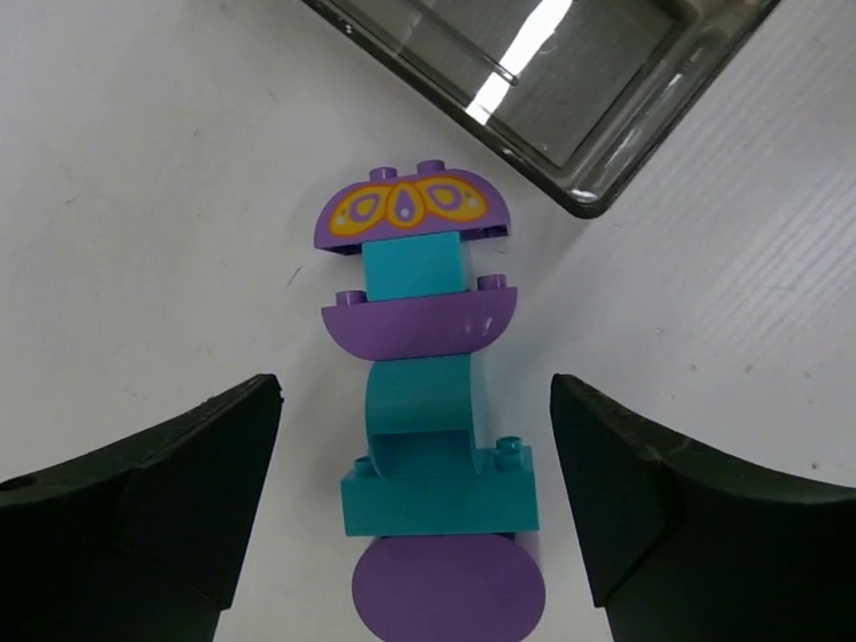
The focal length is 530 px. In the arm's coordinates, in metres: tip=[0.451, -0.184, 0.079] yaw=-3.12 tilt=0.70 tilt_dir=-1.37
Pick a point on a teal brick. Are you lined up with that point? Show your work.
Teal brick: at (411, 266)
Where the gripper would land, going straight down: (417, 375)
Error right in the image ≈ -0.003 m
Error up in the image ≈ 0.032 m
Image right, in the arm's axes = (cos(yaw), sin(yaw)) = (cos(-3.12), sin(-3.12)) = (-1.000, -0.022)
Image up, in the arm's axes = (-sin(yaw), cos(yaw)) = (0.022, -1.000)
Move = error right · image right + error up · image up = -0.003 · (-1.000, -0.022) + 0.032 · (0.022, -1.000) = (0.004, -0.032) m
New position = tip + move = (0.451, -0.184) + (0.004, -0.032) = (0.455, -0.216) m
Length of the move = √(0.004² + (-0.032)²) = 0.032 m
Lined up (within 0.02 m)? 0.032 ≥ 0.02, so no
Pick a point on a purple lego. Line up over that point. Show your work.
Purple lego: at (438, 199)
Where the gripper would land, going straight down: (417, 375)
Error right in the image ≈ 0.005 m
Error up in the image ≈ 0.053 m
Image right, in the arm's axes = (cos(yaw), sin(yaw)) = (cos(-3.12), sin(-3.12)) = (-1.000, -0.022)
Image up, in the arm's axes = (-sin(yaw), cos(yaw)) = (0.022, -1.000)
Move = error right · image right + error up · image up = 0.005 · (-1.000, -0.022) + 0.053 · (0.022, -1.000) = (-0.004, -0.053) m
New position = tip + move = (0.451, -0.184) + (-0.004, -0.053) = (0.447, -0.237) m
Length of the move = √((-0.004)² + (-0.053)²) = 0.053 m
Lined up already (within 0.02 m)? 0.053 ≥ 0.02, so no
